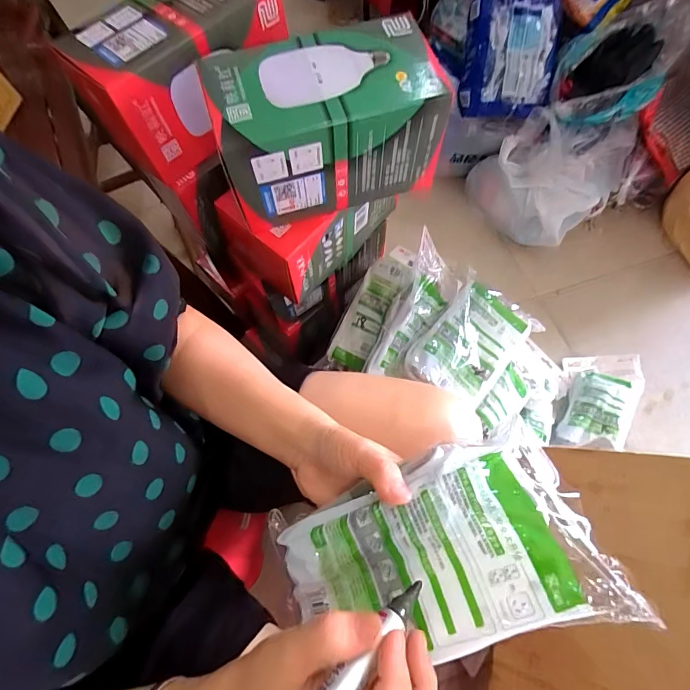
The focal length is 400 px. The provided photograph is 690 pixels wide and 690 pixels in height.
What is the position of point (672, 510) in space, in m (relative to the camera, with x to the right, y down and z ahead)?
(0.273, 0.138, 0.331)

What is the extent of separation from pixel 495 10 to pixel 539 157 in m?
0.304

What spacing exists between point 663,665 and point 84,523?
42.7 cm

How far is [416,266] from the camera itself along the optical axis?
0.577 metres

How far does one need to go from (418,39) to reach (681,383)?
0.868 meters

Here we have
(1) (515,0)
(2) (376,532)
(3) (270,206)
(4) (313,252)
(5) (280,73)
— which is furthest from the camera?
(1) (515,0)

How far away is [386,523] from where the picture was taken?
26.8 centimetres

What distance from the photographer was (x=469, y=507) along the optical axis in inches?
10.04

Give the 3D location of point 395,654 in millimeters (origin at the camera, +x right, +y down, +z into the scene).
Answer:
(25, 156, 201)

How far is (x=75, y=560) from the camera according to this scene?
259mm

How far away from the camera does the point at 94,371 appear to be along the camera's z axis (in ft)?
0.831

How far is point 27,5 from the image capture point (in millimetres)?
916

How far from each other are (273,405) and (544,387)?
55.1cm

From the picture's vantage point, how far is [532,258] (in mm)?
958

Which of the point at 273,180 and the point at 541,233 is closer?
the point at 273,180

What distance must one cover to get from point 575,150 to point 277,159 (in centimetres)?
83.5

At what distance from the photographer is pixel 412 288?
1.891 ft

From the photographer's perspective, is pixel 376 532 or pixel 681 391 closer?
pixel 376 532

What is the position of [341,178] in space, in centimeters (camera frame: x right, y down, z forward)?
(-0.4, -17.3, 41.3)

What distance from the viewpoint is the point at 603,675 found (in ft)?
1.040

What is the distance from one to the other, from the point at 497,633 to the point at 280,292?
17.18 inches

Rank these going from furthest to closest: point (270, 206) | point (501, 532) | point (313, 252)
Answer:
1. point (313, 252)
2. point (270, 206)
3. point (501, 532)

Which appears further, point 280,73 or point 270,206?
point 270,206
